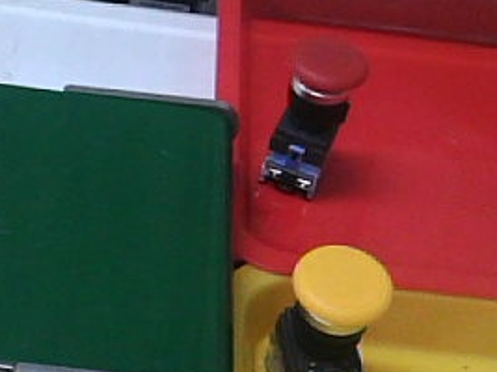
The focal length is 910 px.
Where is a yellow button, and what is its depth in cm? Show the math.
Position in the image: (339, 283)
Edges: (313, 250), (372, 322)
Size in the image = √((372 − 313)² + (322 − 250)²) = 93 px
Actual size ≈ 3.7 cm
Distance = focal length × actual size ÷ size in the image = 910 × 3.7 ÷ 93 = 36.2 cm
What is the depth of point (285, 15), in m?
0.579
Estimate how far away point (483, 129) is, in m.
0.530
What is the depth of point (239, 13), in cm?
53.3
